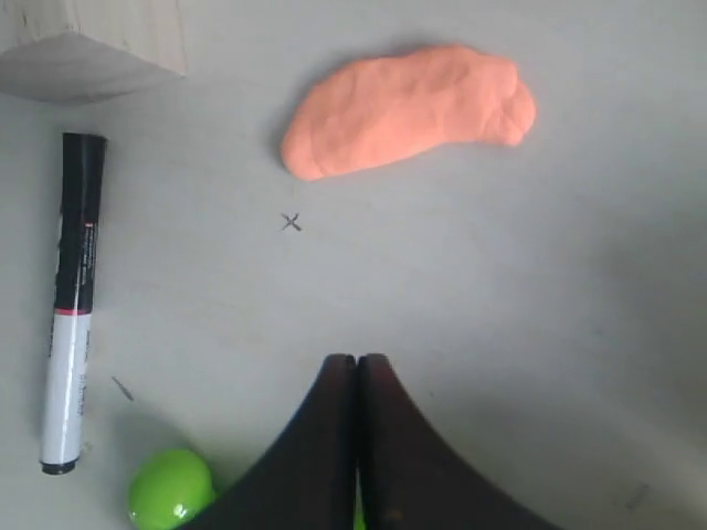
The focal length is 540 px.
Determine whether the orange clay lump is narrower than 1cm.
No

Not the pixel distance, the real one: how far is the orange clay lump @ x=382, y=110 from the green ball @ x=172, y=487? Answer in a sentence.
distance from the orange clay lump @ x=382, y=110 to the green ball @ x=172, y=487 is roughly 15.4cm

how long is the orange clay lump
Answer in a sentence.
From one end to the other, the orange clay lump is roughly 8.3cm.

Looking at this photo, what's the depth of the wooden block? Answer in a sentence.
The depth of the wooden block is 17.9cm.

